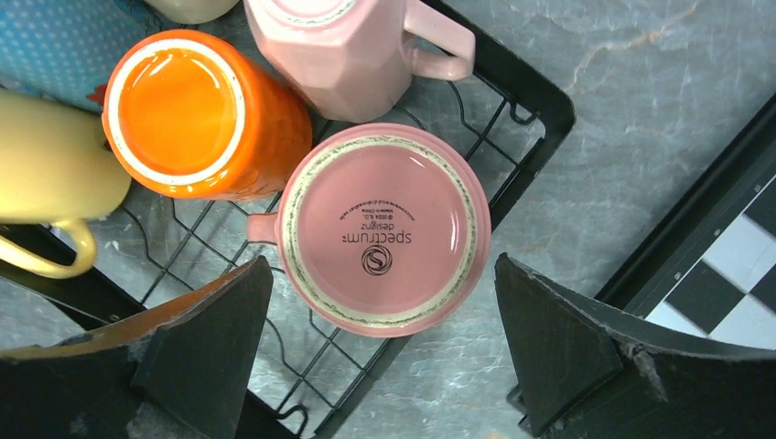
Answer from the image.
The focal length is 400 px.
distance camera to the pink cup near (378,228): 155 mm
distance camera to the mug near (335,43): 160 mm
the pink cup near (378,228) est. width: 82 mm
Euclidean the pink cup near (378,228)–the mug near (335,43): 77 mm
